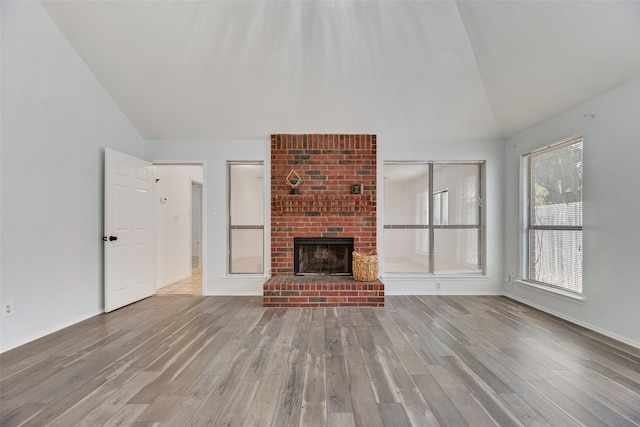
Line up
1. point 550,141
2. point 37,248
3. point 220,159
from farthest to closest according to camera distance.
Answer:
point 220,159
point 550,141
point 37,248

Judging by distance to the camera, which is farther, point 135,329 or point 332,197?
point 332,197

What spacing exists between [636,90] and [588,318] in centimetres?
231

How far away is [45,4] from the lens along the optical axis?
2.79 m

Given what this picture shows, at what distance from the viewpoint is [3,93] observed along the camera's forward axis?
8.26 ft

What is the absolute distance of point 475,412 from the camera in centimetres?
167

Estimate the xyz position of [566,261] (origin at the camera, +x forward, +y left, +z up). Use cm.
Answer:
(335, -298, -58)

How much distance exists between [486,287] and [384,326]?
91.6 inches

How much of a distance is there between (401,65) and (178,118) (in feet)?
10.4

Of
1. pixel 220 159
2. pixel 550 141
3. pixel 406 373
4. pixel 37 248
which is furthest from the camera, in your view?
pixel 220 159

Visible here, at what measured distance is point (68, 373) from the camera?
2.12 m

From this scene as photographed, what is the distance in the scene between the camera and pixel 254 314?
3467 millimetres

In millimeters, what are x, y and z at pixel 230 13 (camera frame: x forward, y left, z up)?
(2928, 946, 2113)

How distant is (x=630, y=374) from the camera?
2.08 meters

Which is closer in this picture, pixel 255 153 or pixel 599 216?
pixel 599 216

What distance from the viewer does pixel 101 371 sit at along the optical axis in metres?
2.14

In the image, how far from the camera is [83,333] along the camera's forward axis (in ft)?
9.41

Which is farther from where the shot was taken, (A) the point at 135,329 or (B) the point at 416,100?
(B) the point at 416,100

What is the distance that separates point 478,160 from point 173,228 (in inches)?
214

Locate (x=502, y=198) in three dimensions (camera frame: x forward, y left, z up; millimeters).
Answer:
(4375, -2881, 237)

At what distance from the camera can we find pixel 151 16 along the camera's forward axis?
9.64 feet

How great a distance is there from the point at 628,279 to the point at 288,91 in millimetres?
4205

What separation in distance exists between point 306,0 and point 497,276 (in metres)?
4.59
